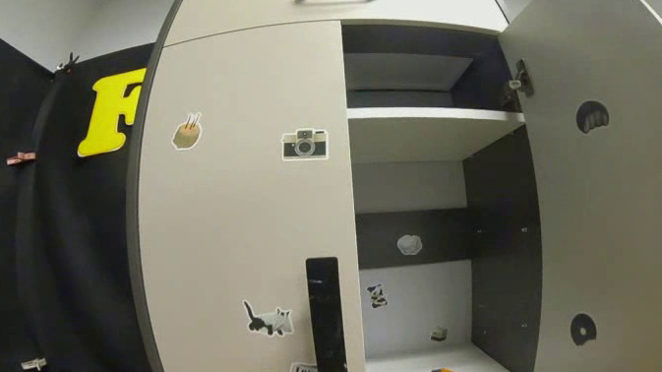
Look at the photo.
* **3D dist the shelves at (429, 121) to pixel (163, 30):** 42.5 cm
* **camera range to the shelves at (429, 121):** 39.5 cm
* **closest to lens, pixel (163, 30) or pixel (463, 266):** Pixel (163, 30)
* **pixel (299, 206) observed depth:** 32.8 cm
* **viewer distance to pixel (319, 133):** 34.3 cm
